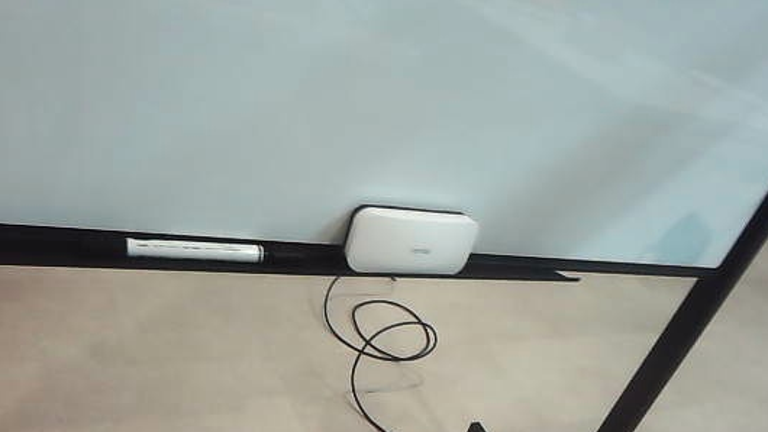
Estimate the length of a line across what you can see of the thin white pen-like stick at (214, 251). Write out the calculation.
Actual span: about 10.8 cm
Opposite edges: (126, 247), (263, 254)
Apparent span = sqrt((263 - 126)^2 + (254 - 247)^2) = 137 px
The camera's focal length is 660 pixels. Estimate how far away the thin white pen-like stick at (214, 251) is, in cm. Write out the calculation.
Distance from the camera = focal length * actual span / apparent span = 660 * 10.8 / 137 = 52.0 cm
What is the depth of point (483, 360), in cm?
173.1
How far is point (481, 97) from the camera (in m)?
0.568
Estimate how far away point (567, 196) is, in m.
0.681
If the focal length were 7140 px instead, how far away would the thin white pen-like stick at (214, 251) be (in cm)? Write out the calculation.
Distance from the camera = focal length * actual span / apparent span = 7140 * 10.8 / 137 = 562.9 cm
